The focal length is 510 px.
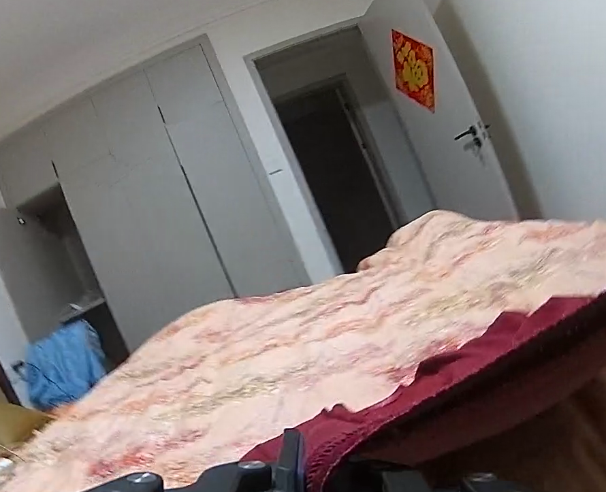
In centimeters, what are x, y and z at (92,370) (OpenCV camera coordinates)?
(-126.2, 71.2, 277.7)

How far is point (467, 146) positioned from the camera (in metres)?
2.79

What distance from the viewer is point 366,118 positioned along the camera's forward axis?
15.421 ft

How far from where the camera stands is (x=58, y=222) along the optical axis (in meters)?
3.87

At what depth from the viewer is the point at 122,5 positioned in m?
2.92

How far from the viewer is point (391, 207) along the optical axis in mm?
4829

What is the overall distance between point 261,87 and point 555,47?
1.95 metres

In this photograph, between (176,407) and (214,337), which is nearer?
(176,407)

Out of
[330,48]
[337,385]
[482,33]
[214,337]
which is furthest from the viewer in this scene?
[330,48]

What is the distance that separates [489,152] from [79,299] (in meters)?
3.08

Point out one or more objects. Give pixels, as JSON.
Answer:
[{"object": "dark red garment", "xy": [543, 366]}, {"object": "peach floral bedspread", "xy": [319, 339]}]

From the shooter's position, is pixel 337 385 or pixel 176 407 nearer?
pixel 337 385

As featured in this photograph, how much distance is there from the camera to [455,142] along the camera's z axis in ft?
9.47

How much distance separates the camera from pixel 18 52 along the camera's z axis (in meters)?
2.76

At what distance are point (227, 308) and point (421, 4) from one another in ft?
6.51

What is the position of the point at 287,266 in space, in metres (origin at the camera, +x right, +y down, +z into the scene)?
(-0.102, 0.136, 3.379)

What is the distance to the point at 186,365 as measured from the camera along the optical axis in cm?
149.9

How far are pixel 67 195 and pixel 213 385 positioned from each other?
276.1cm
